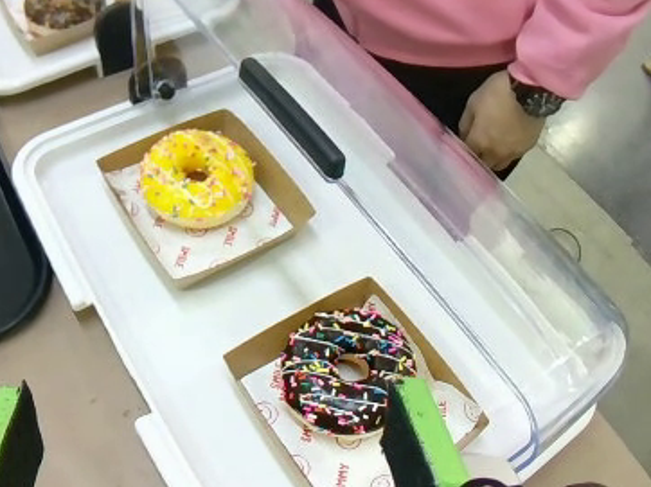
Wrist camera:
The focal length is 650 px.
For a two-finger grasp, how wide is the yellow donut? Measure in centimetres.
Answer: ~9.1 cm
